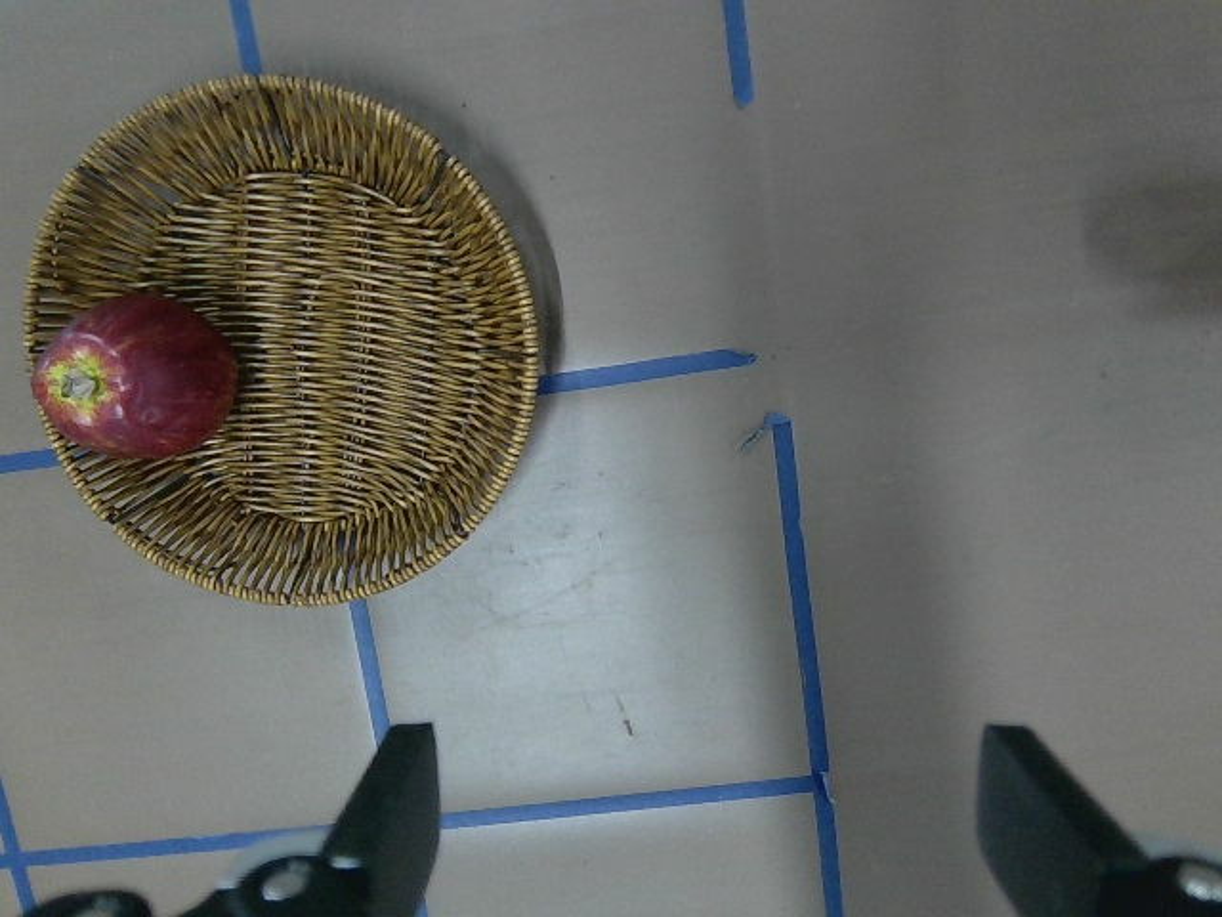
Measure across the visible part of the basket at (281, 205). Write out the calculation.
Physical size ~ 25.0 cm
Edge pixels: (219, 81), (348, 598)
Apparent size = sqrt((348 - 219)**2 + (598 - 81)**2) = 533 px
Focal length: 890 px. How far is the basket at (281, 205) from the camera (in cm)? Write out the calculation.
Distance from the camera = focal length * physical size / apparent size = 890 * 25.0 / 533 = 41.7 cm
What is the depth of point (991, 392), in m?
0.446
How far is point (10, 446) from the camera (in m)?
0.479
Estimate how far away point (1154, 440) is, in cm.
44.6
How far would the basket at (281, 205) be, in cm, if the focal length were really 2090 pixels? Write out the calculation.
Distance from the camera = focal length * physical size / apparent size = 2090 * 25.0 / 533 = 98.0 cm
